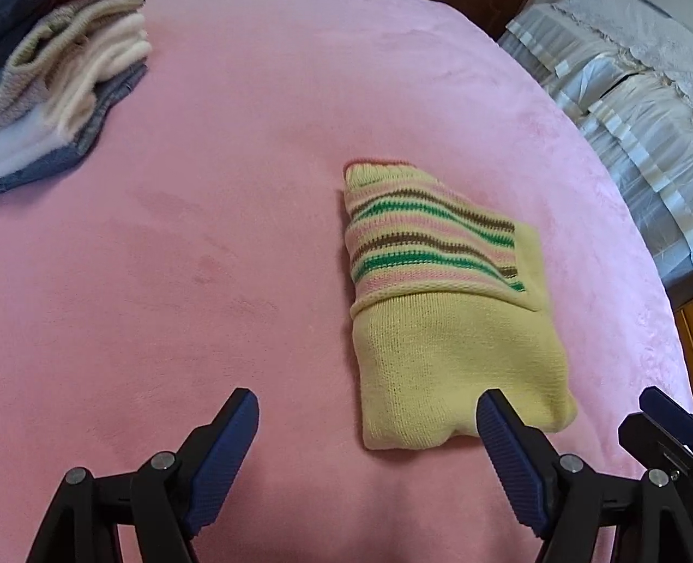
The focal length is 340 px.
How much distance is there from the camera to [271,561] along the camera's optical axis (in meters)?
0.14

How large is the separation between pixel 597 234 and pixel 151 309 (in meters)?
0.52

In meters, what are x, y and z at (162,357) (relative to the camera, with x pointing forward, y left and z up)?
(0.184, 0.116, -0.045)

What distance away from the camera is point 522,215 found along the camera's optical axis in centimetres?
33.5

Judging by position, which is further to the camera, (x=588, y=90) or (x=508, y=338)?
(x=588, y=90)

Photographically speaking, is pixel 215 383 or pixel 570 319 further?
pixel 570 319

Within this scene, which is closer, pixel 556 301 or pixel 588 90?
pixel 556 301

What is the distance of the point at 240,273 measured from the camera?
0.739ft

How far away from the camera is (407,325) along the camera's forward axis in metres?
0.19

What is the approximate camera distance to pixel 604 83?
831 mm

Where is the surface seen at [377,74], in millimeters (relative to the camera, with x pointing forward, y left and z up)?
(430, -41, 310)

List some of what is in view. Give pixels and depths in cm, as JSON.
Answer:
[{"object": "folded yellow sweater", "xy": [453, 351], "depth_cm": 18.8}, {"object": "pink blanket", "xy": [175, 219], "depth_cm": 23.4}]

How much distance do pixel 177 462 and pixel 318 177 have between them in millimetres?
260

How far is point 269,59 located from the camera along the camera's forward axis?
395 millimetres

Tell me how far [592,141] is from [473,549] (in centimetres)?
129.9

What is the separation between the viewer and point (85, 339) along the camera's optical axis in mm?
173

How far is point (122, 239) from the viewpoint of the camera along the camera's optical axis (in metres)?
0.21

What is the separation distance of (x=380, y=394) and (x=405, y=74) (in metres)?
0.48
